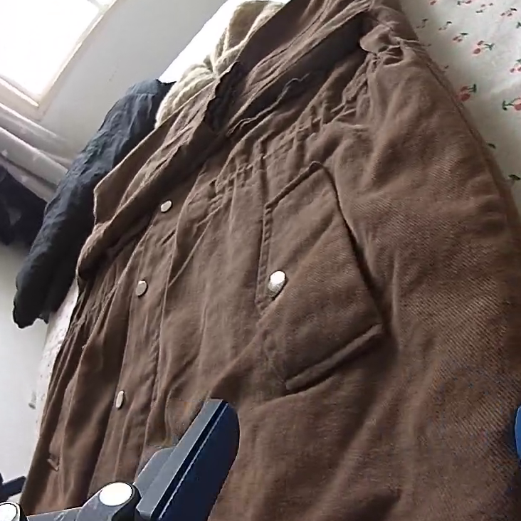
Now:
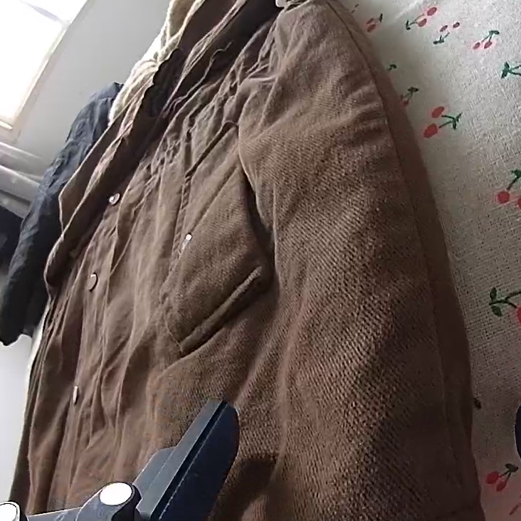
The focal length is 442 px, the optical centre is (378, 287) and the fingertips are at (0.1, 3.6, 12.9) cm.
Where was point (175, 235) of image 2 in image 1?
[259, 268]
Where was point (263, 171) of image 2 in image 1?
[382, 235]
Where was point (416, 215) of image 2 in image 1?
out of view
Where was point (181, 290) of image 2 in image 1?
[289, 332]
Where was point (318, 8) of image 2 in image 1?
[422, 72]
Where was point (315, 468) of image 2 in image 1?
[449, 504]
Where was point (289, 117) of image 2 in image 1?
[404, 186]
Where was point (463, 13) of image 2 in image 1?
out of view
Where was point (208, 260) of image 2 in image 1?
[320, 309]
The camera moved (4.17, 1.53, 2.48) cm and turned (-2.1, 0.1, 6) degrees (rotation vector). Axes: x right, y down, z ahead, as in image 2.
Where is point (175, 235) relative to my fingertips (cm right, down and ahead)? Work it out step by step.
In image 1: (259, 268)
Lens distortion: too large to triangulate
Depth ≈ 22.4 cm
Right of the camera ≈ -11.2 cm
Down from the camera ≈ -2.8 cm
Offset = (right, down, depth) − fingertips = (-11.2, -2.8, 22.4) − (0.1, 3.6, 12.9) = (-11.3, -6.4, 9.5) cm
If I closed now, would that point be between the fingertips? no
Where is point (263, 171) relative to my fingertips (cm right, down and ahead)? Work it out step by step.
In image 1: (382, 235)
Lens distortion: small
Corrected for the turn = (382, 235) rotated by (2.1, -0.1, -6) degrees = (375, 218)
Shift in x = 375 − 263 = 112 px
Pixels from centre = 375 − 378 = -3 px
Depth = (focal length × move right − pixels from centre × move ahead) ÷ shift = (442 × 4.17 − (-3) × 2.48) ÷ 112 = (1843.14 − (-7.44)) ÷ 112 = 1850.58 ÷ 112 = 16.5 cm
Right of the camera ≈ -4.5 cm
Down from the camera ≈ -4.6 cm
Offset = (right, down, depth) − fingertips = (-4.5, -4.6, 16.5) − (0.1, 3.6, 12.9) = (-4.6, -8.2, 3.6) cm
If I closed now, would that point be between the fingertips? no
